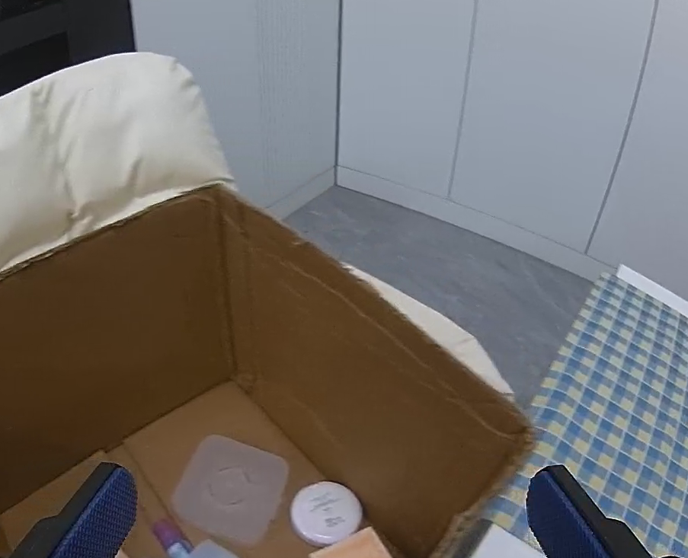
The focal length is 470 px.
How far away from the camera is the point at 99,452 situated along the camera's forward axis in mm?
366

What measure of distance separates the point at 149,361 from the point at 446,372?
0.26m

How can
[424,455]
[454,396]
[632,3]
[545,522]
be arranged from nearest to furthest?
[545,522] → [454,396] → [424,455] → [632,3]

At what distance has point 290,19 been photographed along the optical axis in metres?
1.16

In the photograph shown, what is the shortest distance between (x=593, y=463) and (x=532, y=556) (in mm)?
114

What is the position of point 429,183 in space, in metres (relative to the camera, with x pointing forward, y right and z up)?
(1.499, 0.279, 0.318)

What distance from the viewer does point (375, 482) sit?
1.080ft

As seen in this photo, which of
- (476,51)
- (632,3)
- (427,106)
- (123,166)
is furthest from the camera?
(427,106)

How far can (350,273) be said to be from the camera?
26.3 cm

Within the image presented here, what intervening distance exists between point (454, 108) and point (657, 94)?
0.60m

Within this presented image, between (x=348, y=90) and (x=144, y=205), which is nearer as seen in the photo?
(x=144, y=205)

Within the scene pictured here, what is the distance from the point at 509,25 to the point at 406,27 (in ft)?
1.02

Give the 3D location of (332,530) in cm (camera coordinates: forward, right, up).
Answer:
(32.9, -0.8, -19.7)

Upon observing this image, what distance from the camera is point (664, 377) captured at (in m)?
0.44

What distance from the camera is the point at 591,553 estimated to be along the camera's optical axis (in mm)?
69

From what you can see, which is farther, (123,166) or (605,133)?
(605,133)

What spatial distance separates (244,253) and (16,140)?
289 mm

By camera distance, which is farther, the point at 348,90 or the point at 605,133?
the point at 348,90

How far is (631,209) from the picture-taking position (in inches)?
45.16

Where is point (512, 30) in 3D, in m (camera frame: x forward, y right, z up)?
(1.083, 0.452, 0.684)

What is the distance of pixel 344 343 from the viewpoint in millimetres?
296

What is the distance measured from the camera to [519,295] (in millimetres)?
1262

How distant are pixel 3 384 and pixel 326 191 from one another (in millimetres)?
1464
